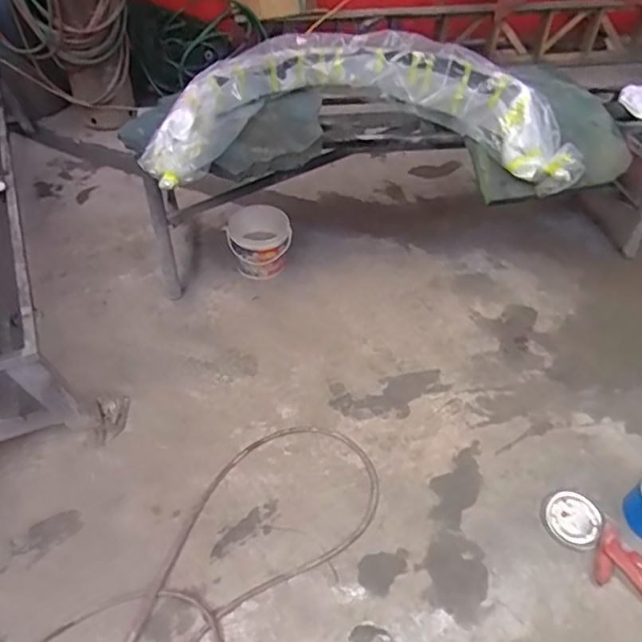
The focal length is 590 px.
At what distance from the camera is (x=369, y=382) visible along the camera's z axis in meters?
1.64

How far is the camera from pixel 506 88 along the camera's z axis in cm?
137.6

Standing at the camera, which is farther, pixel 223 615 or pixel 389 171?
pixel 389 171

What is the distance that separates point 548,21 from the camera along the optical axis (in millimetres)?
2165

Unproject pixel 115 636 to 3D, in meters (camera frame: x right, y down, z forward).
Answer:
(-0.423, 0.652, 1.223)

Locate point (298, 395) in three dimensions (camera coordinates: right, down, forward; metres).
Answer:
(-0.062, 0.203, 1.618)

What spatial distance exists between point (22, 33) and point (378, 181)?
3.684 ft

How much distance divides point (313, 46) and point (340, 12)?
0.73 metres

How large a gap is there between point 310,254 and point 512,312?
64.2 centimetres

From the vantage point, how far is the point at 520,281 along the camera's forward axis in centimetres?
182.8

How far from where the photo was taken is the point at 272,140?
148.5 centimetres

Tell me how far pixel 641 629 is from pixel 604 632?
0.263 feet

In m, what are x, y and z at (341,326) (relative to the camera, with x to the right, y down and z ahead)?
(0.059, 0.017, 1.733)

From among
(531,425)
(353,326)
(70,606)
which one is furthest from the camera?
(353,326)

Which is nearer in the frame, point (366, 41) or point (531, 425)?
point (366, 41)

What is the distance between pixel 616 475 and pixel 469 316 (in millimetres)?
573

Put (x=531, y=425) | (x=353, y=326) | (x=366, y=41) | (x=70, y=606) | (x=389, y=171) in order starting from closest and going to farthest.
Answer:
1. (x=70, y=606)
2. (x=366, y=41)
3. (x=531, y=425)
4. (x=353, y=326)
5. (x=389, y=171)

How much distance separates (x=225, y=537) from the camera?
4.507 feet

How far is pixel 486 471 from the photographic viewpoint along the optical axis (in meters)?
1.49

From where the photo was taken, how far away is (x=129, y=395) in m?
1.62

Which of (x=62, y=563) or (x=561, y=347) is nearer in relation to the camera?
(x=62, y=563)

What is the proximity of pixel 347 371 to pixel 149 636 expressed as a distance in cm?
79.6

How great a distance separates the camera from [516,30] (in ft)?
7.18
